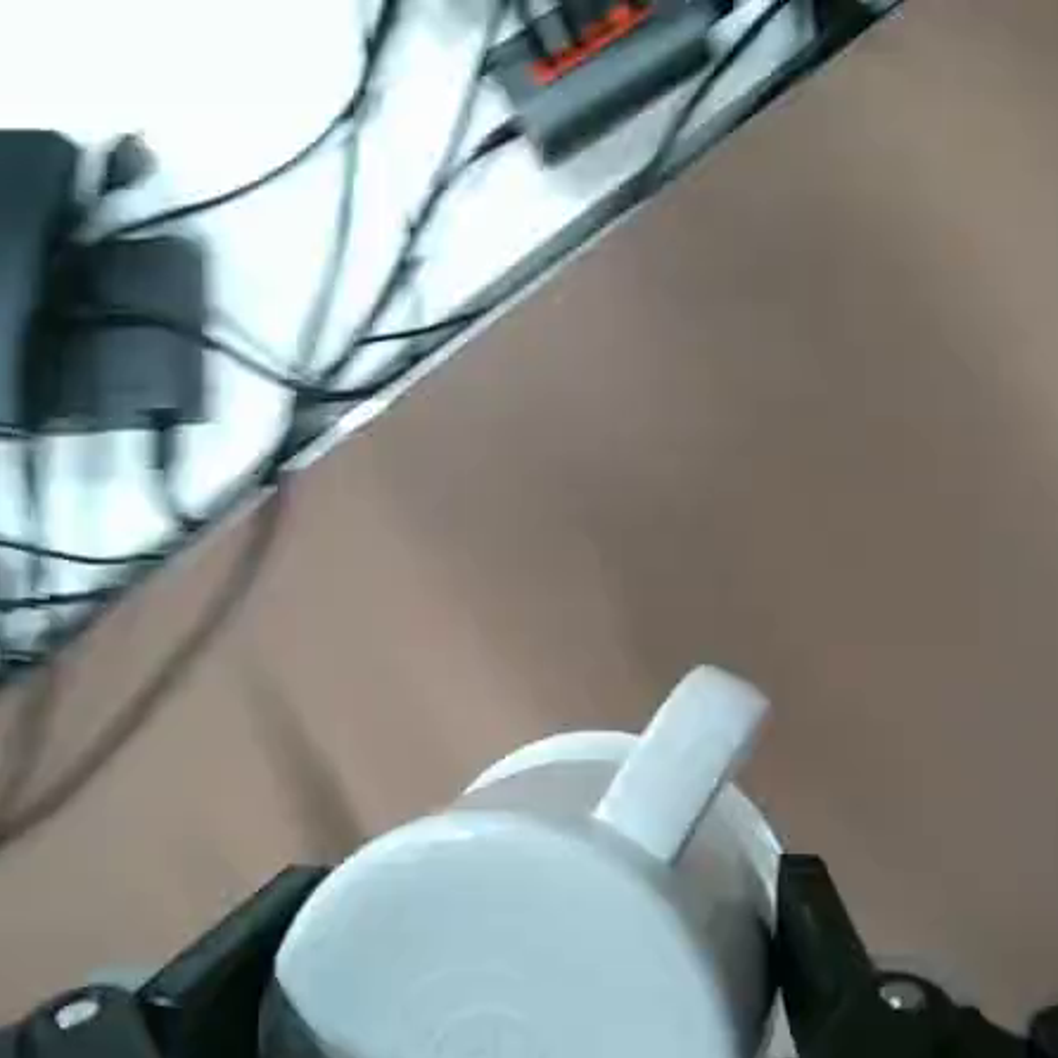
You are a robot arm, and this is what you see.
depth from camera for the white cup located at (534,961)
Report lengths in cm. 11.2
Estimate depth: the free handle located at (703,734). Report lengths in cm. 13.1
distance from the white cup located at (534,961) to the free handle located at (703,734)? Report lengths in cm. 3.9
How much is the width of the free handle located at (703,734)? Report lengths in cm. 1.3
